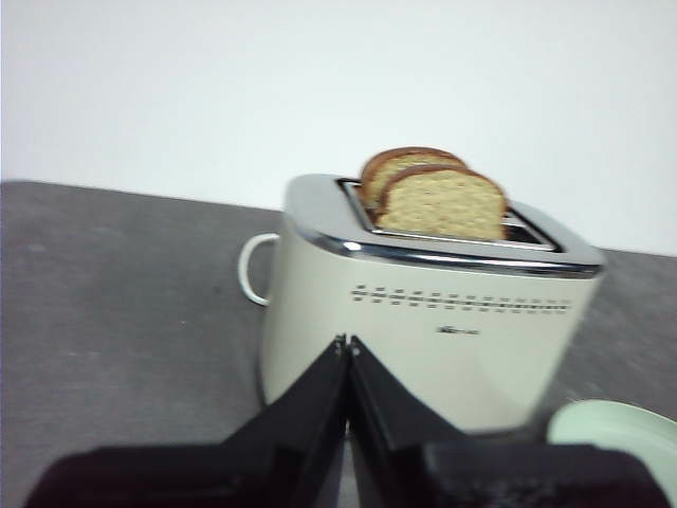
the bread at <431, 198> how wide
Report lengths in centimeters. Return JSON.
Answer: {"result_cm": 5.1}
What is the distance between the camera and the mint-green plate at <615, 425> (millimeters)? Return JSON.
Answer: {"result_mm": 454}
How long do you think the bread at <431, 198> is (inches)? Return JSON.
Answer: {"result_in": 3.8}
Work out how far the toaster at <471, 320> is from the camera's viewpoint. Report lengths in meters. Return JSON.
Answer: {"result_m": 0.342}
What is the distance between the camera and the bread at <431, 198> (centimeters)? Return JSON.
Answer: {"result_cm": 35.4}
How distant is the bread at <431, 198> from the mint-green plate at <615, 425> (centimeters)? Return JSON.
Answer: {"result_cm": 29.5}
